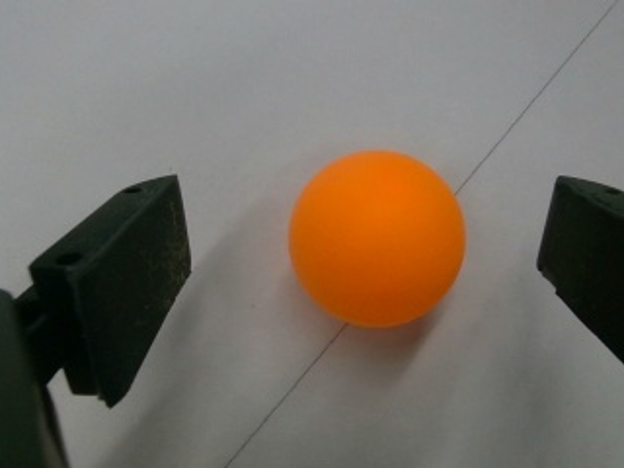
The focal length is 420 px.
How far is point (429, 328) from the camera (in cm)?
11.2
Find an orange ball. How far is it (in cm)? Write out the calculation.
Pixel: (375, 229)
Edge pixels: (314, 176), (438, 301)
Apparent size = √((438 − 314)² + (301 − 176)²) = 176 px
Physical size ≈ 3.7 cm
Distance = focal length × physical size / apparent size = 420 × 3.7 / 176 = 8.8 cm
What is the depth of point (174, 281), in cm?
8.9
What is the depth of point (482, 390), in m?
0.108
